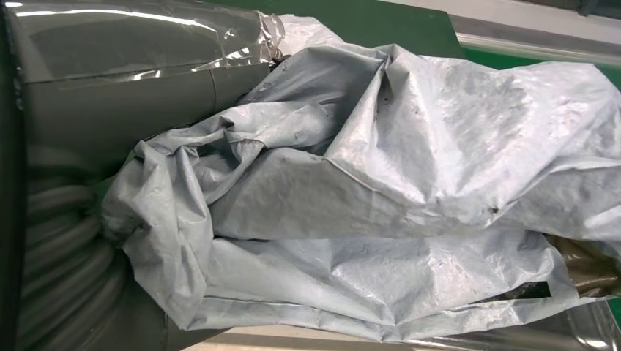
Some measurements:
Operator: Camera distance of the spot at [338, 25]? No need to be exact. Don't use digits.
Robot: Fifty-eight centimetres
